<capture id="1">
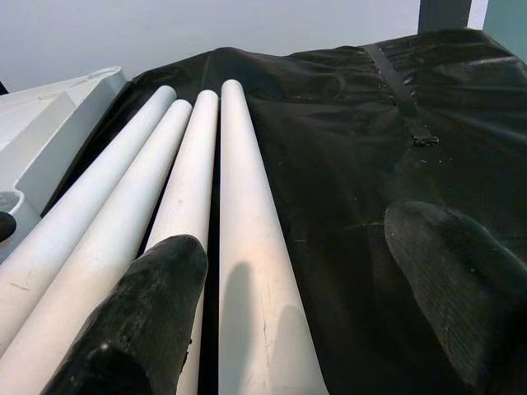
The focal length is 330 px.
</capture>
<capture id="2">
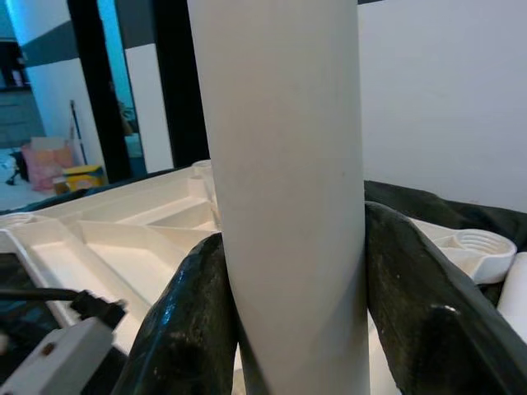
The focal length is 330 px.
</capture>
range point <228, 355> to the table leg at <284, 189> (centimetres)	4
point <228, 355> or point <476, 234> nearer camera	point <228, 355>
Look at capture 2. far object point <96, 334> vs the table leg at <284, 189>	point <96, 334>
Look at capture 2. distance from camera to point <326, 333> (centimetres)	7
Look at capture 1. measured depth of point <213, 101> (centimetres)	35
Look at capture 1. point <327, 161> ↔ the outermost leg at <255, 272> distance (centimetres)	11
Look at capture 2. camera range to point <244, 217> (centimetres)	7
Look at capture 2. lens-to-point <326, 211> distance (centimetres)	7
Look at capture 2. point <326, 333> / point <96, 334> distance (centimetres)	9
